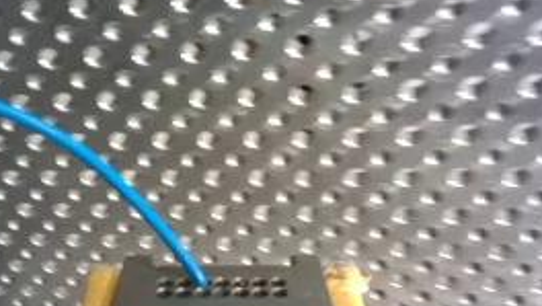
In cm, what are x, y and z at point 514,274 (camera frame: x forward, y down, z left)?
(27.8, 5.3, -10.6)

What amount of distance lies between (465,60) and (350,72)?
39mm

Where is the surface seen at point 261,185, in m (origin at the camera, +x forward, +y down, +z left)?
(0.269, 0.014, 0.004)

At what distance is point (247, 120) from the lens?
25.0cm

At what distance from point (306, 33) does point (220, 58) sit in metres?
0.034

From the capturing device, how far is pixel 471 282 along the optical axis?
284 mm

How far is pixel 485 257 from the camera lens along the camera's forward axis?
0.275 m

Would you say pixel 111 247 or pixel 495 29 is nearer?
pixel 495 29

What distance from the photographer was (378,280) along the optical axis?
0.291m

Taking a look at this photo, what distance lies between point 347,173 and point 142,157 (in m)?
0.089

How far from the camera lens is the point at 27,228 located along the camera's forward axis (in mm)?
303

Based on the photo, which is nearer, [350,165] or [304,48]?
[304,48]

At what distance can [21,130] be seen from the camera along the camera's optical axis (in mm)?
268

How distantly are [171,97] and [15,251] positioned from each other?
137 millimetres

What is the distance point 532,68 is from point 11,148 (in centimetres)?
21.5

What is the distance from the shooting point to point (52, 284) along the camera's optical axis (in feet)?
1.070

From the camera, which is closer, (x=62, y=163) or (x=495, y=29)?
(x=495, y=29)

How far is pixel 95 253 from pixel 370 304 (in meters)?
0.141

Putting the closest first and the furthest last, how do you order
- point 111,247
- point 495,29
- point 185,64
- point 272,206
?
point 495,29
point 185,64
point 272,206
point 111,247

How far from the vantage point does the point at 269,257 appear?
293 mm

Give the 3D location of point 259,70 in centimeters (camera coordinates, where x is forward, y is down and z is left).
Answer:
(23.7, -3.1, 0.4)

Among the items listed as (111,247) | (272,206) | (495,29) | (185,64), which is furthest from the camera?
(111,247)

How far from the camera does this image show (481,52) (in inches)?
8.77
